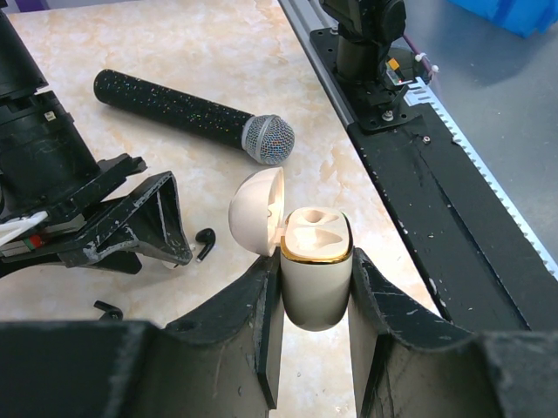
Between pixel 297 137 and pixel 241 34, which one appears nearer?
pixel 297 137

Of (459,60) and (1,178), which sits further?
(459,60)

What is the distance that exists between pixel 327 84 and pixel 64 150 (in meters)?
0.33

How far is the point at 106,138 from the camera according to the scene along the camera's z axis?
0.43 meters

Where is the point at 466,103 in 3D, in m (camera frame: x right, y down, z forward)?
(0.240, -0.135, 0.458)

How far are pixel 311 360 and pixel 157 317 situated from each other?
0.437 feet

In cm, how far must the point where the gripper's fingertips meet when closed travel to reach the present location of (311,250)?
4.1

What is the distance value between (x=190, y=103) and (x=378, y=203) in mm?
225

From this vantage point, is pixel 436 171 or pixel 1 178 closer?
pixel 1 178

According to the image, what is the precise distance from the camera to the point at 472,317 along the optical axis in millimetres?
317

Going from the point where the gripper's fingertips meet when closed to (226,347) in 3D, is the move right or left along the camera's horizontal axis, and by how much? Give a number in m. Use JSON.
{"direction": "left", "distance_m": 0.022}

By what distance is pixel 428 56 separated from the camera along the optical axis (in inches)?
20.07

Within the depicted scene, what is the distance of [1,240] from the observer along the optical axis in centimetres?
20.1

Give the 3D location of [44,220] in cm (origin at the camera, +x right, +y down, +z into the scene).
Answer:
(-12.7, 0.6, 21.6)

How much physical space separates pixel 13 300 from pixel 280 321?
0.31 metres

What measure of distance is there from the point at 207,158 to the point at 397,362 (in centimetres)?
38.8

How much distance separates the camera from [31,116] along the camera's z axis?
0.22m

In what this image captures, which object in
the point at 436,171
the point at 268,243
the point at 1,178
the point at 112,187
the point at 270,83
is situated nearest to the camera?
the point at 268,243

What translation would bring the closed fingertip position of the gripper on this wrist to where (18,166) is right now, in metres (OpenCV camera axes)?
(-0.160, -0.043, 0.076)

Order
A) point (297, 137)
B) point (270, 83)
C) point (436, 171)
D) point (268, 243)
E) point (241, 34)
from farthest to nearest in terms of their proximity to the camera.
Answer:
point (241, 34) > point (270, 83) > point (297, 137) > point (436, 171) > point (268, 243)

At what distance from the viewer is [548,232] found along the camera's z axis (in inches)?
14.08

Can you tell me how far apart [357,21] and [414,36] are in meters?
0.21

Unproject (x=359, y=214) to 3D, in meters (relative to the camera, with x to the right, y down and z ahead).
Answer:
(0.082, 0.006, 0.376)

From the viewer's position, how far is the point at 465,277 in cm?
33.7

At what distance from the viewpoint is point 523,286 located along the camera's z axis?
12.87 inches

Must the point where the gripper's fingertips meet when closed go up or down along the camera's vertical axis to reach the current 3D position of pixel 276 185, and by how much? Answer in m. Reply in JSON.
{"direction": "up", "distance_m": 0.027}

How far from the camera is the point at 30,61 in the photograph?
231mm
